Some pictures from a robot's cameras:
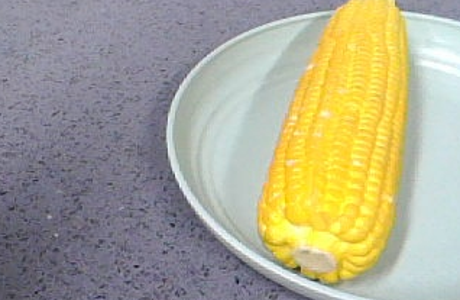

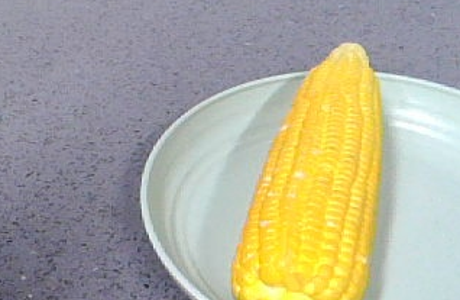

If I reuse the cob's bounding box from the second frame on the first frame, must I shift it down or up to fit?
up
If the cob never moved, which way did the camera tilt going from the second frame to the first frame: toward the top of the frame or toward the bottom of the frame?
toward the bottom of the frame
